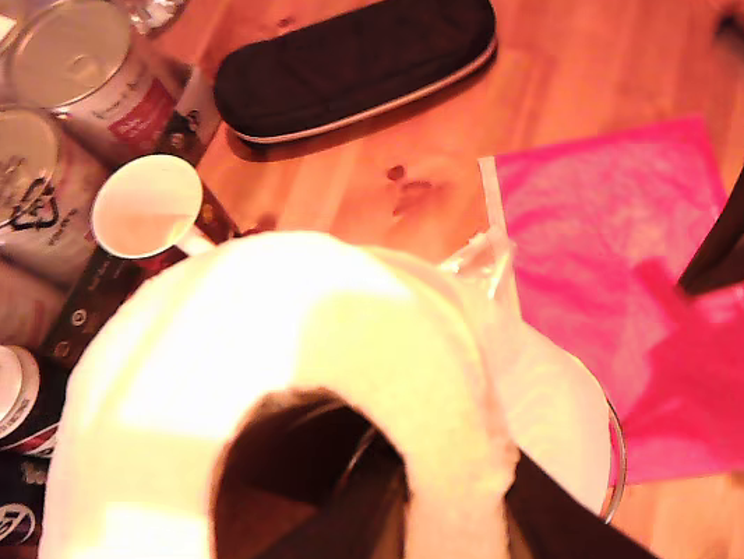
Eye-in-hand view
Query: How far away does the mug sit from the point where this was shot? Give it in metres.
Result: 0.460 m
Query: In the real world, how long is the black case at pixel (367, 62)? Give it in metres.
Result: 0.233 m
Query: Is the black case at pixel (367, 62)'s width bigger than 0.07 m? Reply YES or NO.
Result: YES
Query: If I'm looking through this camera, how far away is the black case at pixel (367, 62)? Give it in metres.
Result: 0.506 m
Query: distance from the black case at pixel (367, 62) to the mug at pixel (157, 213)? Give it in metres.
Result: 0.201 m
